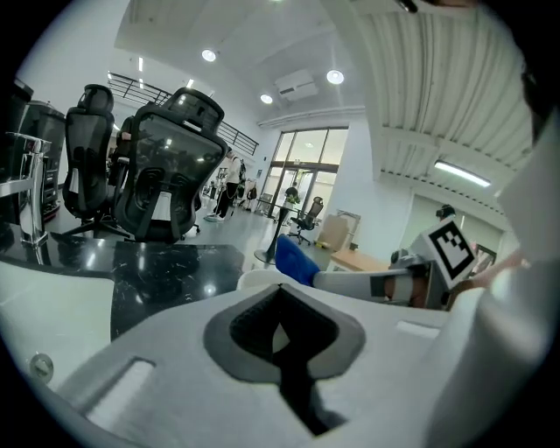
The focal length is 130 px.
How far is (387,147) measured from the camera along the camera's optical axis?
82.60 inches

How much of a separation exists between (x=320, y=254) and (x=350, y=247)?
1239 mm

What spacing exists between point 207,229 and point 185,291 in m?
2.094

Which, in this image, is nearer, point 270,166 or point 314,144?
point 314,144

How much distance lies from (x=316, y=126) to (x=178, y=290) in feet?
20.217

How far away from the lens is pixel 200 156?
1.948 ft

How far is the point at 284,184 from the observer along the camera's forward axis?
203.57 inches

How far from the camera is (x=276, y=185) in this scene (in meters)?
5.307

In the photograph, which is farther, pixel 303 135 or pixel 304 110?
pixel 303 135

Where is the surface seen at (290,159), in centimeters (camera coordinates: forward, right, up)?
(516.7, 39.4, 262.4)

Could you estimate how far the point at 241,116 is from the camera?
14.955 ft

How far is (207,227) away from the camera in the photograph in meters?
2.092

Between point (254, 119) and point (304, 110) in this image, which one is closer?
point (304, 110)

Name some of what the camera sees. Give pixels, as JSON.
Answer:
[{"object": "cloth", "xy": [294, 262]}]

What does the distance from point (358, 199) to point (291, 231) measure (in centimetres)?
219.6

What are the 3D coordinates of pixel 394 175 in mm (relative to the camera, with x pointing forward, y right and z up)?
(2984, 3261, 1362)

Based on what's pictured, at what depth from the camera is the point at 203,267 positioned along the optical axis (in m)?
0.239

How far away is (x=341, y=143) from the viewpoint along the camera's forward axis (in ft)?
13.333
